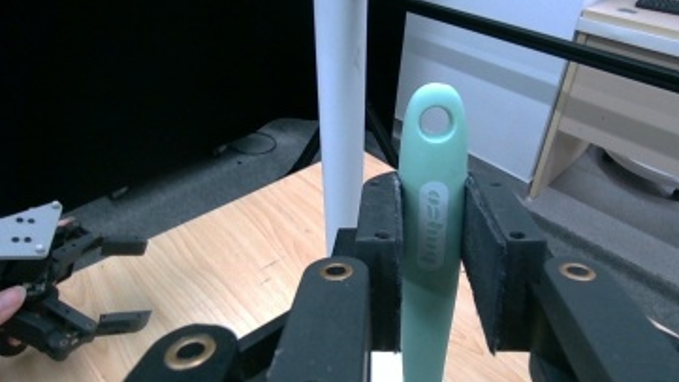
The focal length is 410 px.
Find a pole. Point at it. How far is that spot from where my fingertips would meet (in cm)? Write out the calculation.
Where the fingertips would meet: at (428, 204), depth ≈ 11.2 cm
Pole: at (339, 96), depth ≈ 15.7 cm
Forward = object depth - fingertip depth = 15.7 - 11.2 = 4.5 cm
Right of the fingertips ≈ -3.1 cm
Down from the fingertips ≈ -3.8 cm
Distance = sqrt(forward^2 + right^2 + down^2) = sqrt(4.5^2 + (-3.1)^2 + (-3.8)^2) = 6.7 cm
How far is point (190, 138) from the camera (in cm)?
152.7
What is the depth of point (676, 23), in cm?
118.5
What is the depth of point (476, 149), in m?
1.733
